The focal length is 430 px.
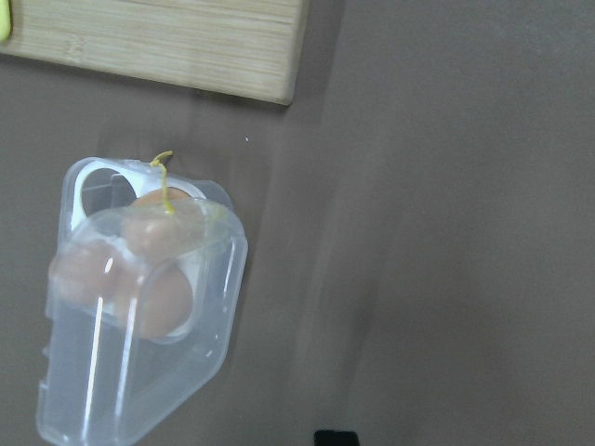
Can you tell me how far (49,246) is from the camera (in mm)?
328

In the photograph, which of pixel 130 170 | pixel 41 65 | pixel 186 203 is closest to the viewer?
pixel 186 203

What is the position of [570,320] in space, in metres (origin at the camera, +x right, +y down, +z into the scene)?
(0.144, 0.052, 0.228)

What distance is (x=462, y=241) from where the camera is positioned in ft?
0.781

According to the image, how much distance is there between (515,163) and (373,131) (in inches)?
3.00

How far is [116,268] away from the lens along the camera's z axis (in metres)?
0.147

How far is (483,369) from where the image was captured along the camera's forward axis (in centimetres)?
24.6

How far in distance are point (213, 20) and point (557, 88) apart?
0.608ft

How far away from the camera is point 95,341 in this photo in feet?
0.484

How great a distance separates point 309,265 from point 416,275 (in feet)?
0.211

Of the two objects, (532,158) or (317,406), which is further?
(317,406)

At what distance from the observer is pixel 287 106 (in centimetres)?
25.5

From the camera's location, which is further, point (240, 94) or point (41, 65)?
point (41, 65)

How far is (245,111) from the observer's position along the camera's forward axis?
263mm

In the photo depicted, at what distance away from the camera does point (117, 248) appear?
0.493 ft

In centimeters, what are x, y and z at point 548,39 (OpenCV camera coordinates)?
(12.3, -9.0, 21.1)

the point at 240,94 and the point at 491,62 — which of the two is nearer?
the point at 491,62

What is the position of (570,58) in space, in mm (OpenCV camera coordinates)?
(133, -80, 209)

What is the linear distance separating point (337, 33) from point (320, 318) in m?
0.169

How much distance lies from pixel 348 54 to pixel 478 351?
7.23 inches

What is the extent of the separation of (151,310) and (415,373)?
15.9cm

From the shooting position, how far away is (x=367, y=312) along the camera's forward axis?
0.857ft

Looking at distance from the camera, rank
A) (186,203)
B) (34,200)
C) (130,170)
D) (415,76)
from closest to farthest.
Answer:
(186,203), (415,76), (130,170), (34,200)
